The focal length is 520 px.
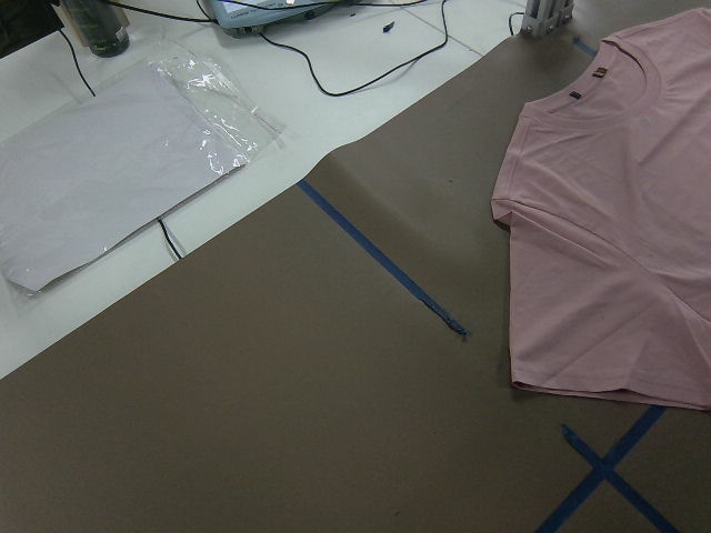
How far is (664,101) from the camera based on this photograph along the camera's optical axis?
0.595m

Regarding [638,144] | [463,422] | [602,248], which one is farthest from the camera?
[638,144]

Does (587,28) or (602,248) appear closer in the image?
(602,248)

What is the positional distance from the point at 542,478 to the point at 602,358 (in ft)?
0.385

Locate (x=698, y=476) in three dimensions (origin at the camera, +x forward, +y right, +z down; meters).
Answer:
(0.393, 0.262, 0.159)

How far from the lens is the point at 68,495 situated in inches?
16.61

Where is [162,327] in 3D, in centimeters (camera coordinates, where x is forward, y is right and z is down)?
(49.5, -18.5, 5.5)

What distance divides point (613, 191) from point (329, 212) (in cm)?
29.7

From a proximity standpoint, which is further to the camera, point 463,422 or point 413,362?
point 413,362

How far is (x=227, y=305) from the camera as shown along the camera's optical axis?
0.502 m

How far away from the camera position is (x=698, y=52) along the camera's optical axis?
0.632 m

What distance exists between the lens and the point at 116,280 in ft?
2.134

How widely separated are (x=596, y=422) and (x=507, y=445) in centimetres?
7.5

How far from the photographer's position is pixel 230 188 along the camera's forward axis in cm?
71.7

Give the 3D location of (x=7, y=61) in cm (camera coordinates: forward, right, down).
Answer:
(90.7, -61.6, -36.8)

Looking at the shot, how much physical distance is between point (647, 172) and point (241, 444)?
487 mm

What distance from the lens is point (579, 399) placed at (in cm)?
43.0

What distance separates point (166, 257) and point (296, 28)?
487 mm

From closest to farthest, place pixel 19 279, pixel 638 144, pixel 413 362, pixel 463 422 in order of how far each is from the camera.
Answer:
1. pixel 463 422
2. pixel 413 362
3. pixel 638 144
4. pixel 19 279

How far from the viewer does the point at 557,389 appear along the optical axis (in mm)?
435

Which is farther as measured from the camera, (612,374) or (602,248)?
(602,248)

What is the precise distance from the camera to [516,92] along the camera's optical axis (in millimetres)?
621

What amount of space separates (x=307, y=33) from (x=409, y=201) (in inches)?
19.49
